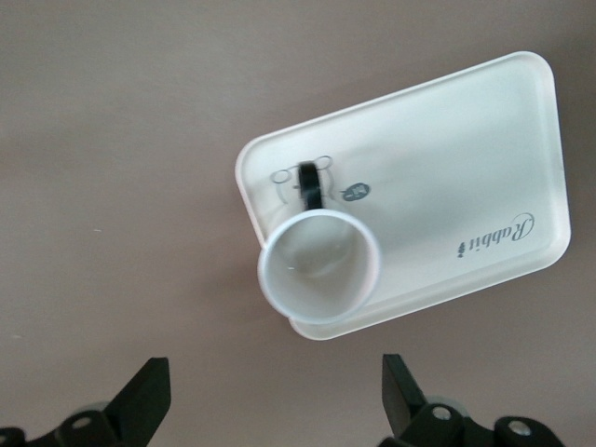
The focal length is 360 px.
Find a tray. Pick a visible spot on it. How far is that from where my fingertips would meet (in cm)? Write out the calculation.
Where the fingertips would meet: at (278, 363), depth ≈ 16.4 cm
Tray: at (448, 163), depth ≈ 35.2 cm
Ahead = object depth - fingertip depth = 35.2 - 16.4 = 18.8 cm
Right of the fingertips ≈ 15.5 cm
Down from the fingertips ≈ -12.5 cm
Distance = √(ahead² + right² + down²) = √(18.8² + 15.5² + (-12.5)²) = 27.4 cm
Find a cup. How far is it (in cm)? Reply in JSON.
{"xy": [319, 260], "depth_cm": 36.9}
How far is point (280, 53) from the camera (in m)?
0.319
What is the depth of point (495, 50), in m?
0.329
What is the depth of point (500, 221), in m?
0.372
